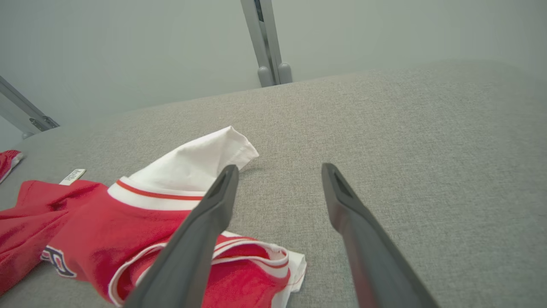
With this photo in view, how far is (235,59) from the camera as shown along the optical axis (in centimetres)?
68.3

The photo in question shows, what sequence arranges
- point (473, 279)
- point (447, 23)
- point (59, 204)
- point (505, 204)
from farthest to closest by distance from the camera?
point (447, 23) → point (59, 204) → point (505, 204) → point (473, 279)

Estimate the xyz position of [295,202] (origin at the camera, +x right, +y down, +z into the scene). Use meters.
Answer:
(0.021, 0.047, 0.206)

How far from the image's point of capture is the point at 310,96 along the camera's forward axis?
0.322m

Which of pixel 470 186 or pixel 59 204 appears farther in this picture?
pixel 59 204

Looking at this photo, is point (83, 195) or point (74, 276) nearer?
point (74, 276)

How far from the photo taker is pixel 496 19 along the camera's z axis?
541 millimetres

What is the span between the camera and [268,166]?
0.792 feet

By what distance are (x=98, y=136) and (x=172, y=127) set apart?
15.9 cm

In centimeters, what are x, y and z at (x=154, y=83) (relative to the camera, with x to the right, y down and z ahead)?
(-42.9, -25.4, 75.7)

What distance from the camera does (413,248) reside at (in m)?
0.163

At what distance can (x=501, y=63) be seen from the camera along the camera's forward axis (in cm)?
30.6

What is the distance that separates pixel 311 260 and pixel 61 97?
1.127 meters

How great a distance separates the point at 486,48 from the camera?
59.9 cm

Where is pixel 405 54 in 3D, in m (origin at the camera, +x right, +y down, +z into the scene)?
(0.402, -0.303, 0.638)

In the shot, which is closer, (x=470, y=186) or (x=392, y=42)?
(x=470, y=186)

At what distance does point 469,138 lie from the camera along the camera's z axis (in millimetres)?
218

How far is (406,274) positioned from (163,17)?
775 mm

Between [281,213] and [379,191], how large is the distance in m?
0.094

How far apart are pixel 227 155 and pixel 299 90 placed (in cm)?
18.9

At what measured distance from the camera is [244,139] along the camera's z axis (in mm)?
209

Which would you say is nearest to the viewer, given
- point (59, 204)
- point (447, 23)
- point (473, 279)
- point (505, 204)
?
point (473, 279)

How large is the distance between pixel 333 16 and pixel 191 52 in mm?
442
